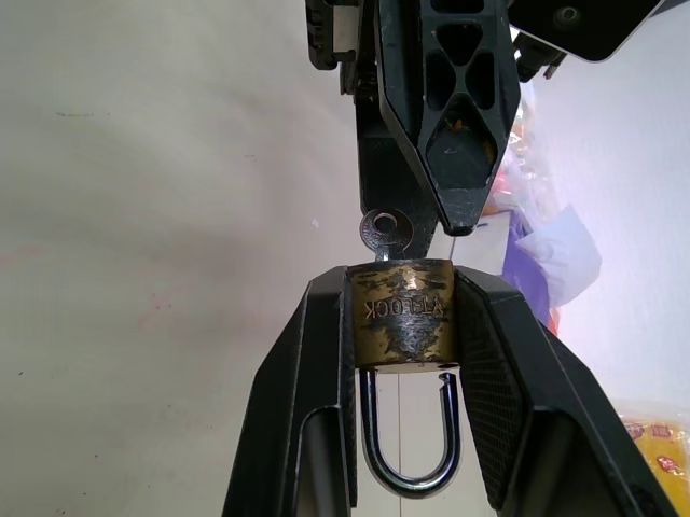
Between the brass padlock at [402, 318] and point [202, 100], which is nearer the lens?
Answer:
brass padlock at [402, 318]
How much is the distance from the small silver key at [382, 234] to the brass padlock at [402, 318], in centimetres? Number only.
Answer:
2.2
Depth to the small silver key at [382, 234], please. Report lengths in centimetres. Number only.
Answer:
10.0
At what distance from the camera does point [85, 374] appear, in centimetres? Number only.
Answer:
15.7
